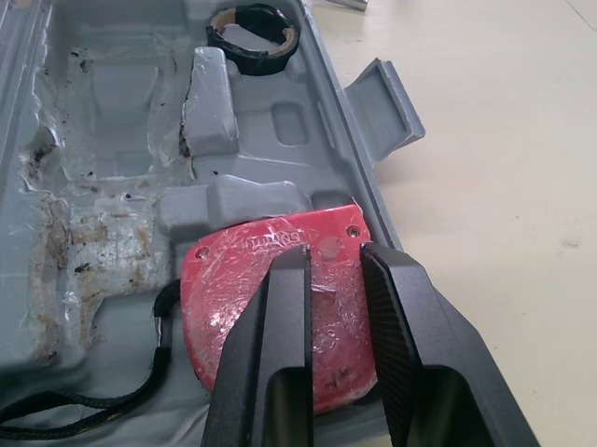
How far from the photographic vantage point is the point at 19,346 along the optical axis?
0.092 metres

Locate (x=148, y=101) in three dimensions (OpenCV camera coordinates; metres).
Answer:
(-0.066, -0.054, 0.160)

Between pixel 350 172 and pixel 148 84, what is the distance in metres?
0.101

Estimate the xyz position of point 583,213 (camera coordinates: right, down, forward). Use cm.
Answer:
(12.3, -0.4, 15.6)

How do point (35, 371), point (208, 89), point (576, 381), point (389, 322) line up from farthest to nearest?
point (208, 89) → point (576, 381) → point (35, 371) → point (389, 322)

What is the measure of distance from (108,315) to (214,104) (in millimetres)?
86

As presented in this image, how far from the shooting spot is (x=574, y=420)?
112 mm

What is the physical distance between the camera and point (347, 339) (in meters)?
0.091

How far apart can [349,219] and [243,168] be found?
0.053 meters

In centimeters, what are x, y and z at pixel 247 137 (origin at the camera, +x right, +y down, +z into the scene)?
(-2.2, -3.6, 15.2)

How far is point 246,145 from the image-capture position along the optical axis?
0.488 ft

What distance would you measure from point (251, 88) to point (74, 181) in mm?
84

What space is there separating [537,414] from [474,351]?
0.076 m

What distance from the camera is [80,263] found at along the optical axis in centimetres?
11.6

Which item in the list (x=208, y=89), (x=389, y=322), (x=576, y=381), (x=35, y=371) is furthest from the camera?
(x=208, y=89)

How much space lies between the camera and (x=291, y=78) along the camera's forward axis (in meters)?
0.174

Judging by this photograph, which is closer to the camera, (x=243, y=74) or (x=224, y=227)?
(x=224, y=227)

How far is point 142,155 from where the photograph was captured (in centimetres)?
14.4

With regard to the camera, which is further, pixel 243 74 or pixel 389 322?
pixel 243 74

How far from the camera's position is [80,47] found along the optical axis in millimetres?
170

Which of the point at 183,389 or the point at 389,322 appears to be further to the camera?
the point at 183,389

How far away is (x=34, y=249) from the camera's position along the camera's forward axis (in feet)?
0.354

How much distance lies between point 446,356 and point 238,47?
0.156 meters
